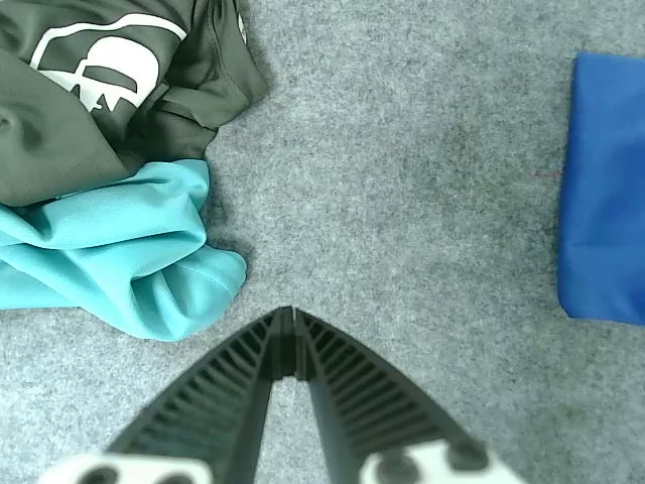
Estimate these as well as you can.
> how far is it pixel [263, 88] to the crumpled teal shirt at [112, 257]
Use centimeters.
12.8
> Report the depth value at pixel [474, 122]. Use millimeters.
270
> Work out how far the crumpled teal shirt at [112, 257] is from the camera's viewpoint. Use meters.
0.238
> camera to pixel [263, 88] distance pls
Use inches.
10.6
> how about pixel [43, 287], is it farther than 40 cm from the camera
no
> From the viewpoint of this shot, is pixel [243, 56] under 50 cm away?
yes
